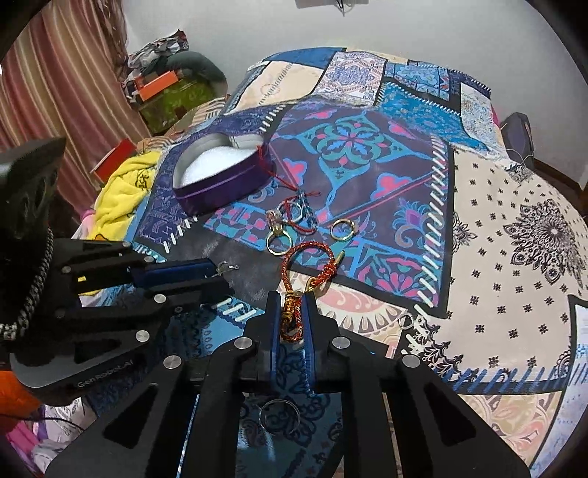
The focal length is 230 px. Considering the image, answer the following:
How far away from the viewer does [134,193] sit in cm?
44.0

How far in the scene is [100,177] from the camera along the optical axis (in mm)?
854

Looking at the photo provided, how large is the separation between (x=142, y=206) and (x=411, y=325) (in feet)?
1.075

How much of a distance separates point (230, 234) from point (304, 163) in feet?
0.326

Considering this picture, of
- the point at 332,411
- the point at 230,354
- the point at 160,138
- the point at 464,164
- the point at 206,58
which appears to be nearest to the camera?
the point at 230,354

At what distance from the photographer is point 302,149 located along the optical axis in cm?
21.9

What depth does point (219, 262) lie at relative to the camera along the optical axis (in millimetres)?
164

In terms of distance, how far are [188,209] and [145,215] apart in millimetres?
99

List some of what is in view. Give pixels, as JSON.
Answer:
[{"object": "red-orange braided bracelet", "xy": [309, 264]}, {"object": "thin ring", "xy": [279, 417]}]

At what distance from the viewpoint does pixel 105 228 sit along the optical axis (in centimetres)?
38.9

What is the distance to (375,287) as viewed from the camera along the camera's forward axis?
5.41 inches

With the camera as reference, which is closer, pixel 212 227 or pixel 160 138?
pixel 212 227

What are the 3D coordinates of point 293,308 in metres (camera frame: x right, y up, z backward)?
(0.004, -0.038, -0.128)

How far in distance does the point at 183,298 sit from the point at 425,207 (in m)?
0.189

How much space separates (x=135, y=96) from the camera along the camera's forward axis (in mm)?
1130

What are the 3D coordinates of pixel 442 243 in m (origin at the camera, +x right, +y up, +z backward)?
(0.119, 0.000, -0.144)

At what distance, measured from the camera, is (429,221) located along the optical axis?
0.155 metres
